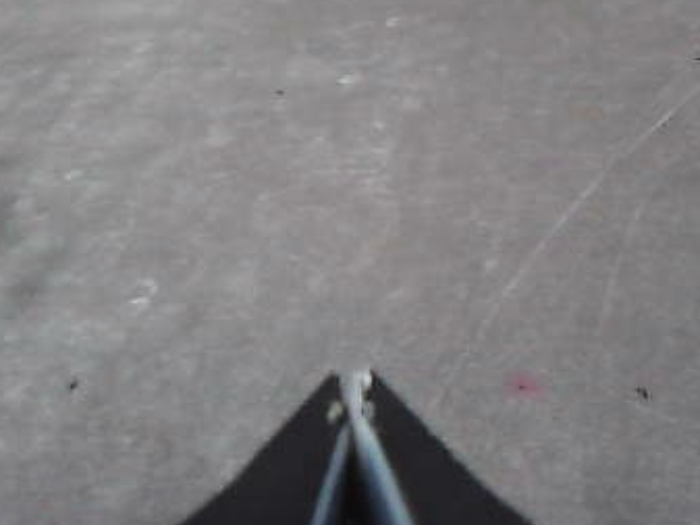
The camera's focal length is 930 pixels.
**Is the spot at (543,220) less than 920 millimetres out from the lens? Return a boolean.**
True

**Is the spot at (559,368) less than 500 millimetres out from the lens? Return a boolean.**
True

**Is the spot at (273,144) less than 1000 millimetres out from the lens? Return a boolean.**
True

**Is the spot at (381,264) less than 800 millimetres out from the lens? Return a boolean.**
True

